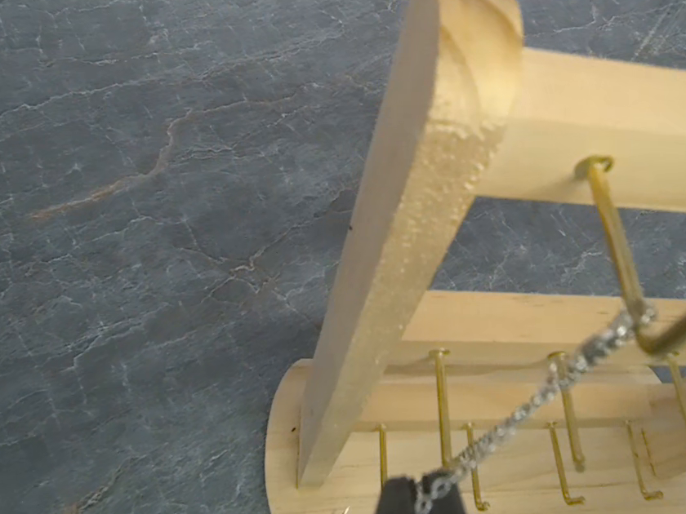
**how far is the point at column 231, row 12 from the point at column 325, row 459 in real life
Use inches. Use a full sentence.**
The point at column 325, row 459 and the point at column 231, row 12 sit about 14.4 inches from each other.

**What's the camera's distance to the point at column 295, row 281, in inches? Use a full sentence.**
The range from the camera to the point at column 295, row 281 is 14.4 inches.

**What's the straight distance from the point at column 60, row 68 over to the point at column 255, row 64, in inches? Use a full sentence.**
The distance separating the point at column 60, row 68 and the point at column 255, row 64 is roughly 5.4 inches.

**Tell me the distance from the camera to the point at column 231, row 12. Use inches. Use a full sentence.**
The point at column 231, row 12 sits 18.3 inches from the camera.

